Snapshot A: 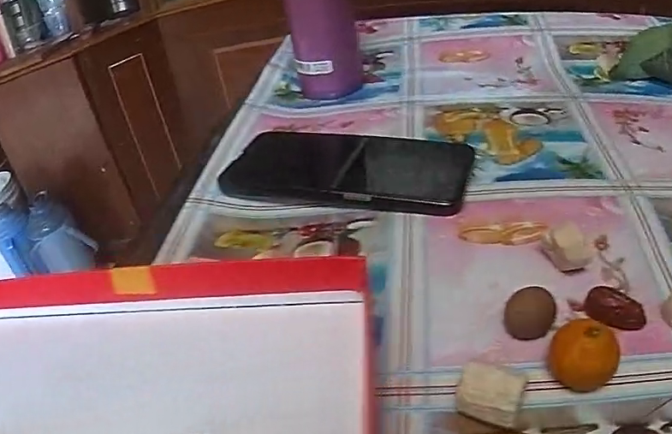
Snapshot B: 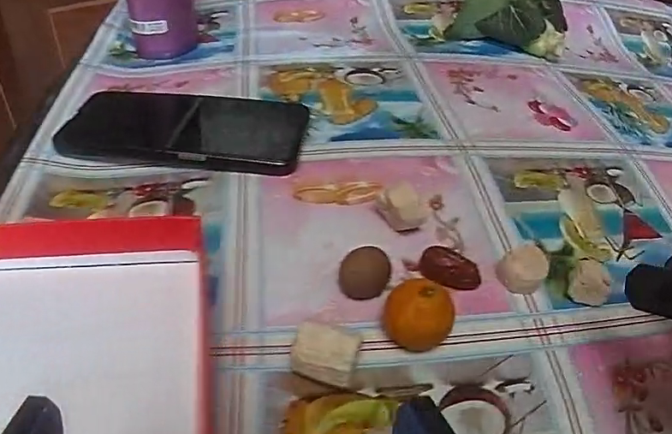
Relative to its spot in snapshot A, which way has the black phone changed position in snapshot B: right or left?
left
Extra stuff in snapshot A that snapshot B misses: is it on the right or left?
left
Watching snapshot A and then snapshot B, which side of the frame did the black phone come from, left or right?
right
